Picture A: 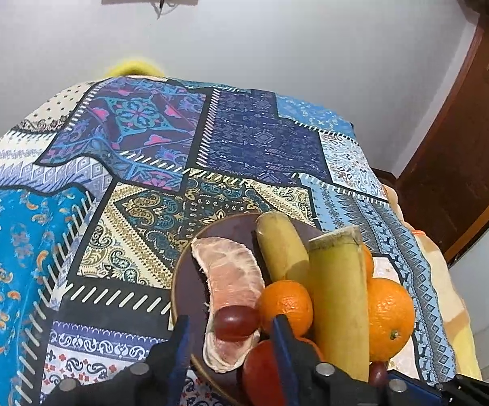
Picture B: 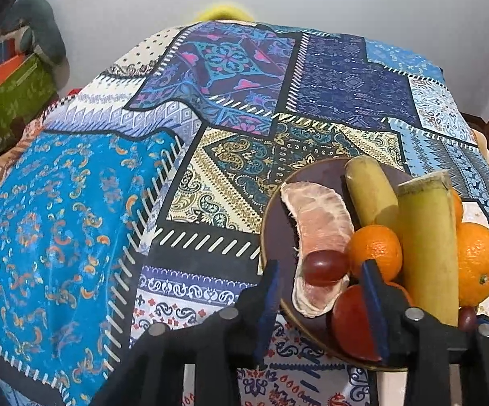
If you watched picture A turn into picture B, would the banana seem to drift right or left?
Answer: right
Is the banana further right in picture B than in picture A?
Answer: yes
